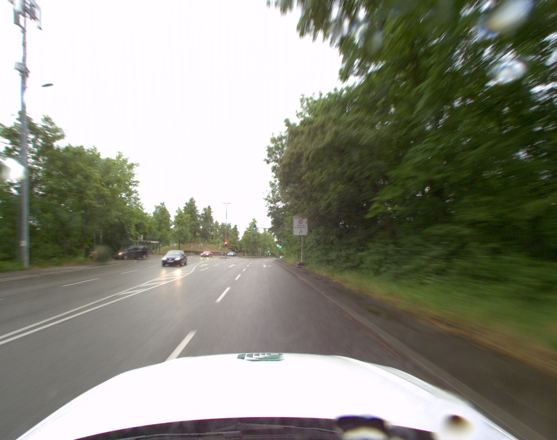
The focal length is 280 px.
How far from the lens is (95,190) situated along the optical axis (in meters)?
27.0

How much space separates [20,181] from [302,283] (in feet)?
70.6

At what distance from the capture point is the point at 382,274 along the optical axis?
10.2 m

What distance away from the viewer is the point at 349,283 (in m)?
10.4

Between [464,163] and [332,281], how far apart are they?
6.15 m

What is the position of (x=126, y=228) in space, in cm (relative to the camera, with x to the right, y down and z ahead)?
(-2098, 113, 3690)

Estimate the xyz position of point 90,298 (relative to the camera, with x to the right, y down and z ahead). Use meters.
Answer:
(-5.72, 2.34, 7.91)

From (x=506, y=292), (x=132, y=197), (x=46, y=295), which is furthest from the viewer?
(x=132, y=197)

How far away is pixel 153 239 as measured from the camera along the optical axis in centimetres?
6022

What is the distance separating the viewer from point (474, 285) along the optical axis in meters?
6.48

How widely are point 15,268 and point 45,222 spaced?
4.19 metres

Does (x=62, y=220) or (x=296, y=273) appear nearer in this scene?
(x=296, y=273)

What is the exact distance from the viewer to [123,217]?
36.4m

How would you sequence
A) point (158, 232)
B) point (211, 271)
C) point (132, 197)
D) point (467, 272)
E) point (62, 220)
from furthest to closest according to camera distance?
1. point (158, 232)
2. point (132, 197)
3. point (62, 220)
4. point (211, 271)
5. point (467, 272)

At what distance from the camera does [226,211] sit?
187ft

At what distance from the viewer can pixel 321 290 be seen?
945 centimetres

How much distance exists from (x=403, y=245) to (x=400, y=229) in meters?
2.14

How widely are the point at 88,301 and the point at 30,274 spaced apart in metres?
10.8

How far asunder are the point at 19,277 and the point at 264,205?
14.9 metres

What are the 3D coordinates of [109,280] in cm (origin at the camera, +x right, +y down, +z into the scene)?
(-816, 285, 1266)

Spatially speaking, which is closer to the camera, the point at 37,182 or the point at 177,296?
the point at 177,296

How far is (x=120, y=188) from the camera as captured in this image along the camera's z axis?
2848 cm

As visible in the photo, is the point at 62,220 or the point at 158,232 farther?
the point at 158,232
